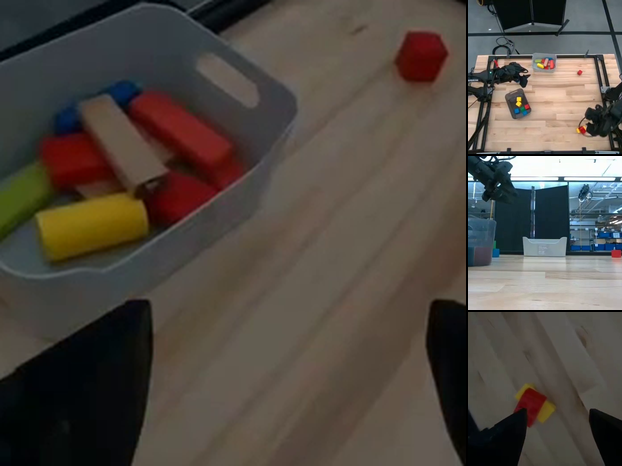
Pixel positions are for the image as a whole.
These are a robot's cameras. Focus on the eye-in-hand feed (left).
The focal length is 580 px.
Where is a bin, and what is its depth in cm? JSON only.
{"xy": [257, 109], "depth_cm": 36.5}
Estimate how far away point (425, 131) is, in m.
0.467
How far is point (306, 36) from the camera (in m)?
0.522
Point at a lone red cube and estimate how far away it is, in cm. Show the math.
Location: (422, 56)
Edge pixels: (421, 31), (421, 83)
Apparent size = 83 - 31 = 52 px
True size ~ 4.4 cm
Depth = focal length * true size / apparent size = 580 * 4.4 / 52 = 49.1 cm
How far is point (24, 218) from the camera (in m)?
0.355
